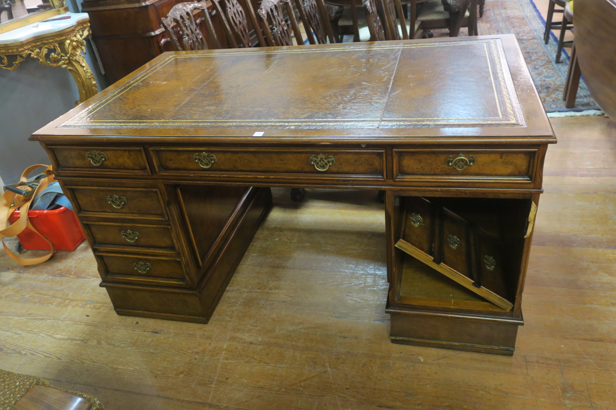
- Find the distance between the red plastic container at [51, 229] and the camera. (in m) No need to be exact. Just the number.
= 2.7
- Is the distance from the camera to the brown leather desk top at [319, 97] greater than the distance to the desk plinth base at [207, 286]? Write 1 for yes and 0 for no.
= 0
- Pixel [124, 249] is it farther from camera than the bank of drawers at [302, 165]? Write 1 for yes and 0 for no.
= 1
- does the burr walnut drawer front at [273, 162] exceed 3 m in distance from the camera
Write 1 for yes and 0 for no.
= 0
